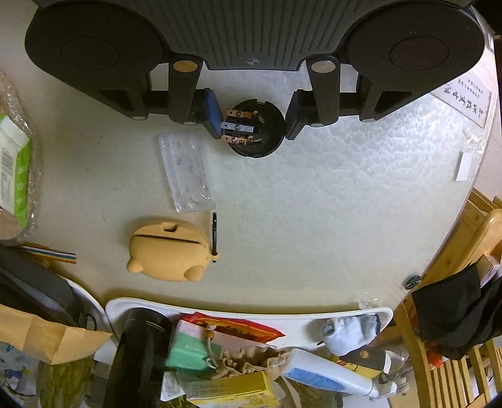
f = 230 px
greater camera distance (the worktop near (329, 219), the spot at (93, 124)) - the worktop near (329, 219)
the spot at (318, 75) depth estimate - 0.060 meters
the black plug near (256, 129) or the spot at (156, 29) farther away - the black plug near (256, 129)
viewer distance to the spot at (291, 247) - 0.226 meters
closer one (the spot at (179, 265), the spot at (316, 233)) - the spot at (179, 265)
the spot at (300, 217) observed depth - 0.211 meters
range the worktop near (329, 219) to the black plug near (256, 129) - 0.122 meters
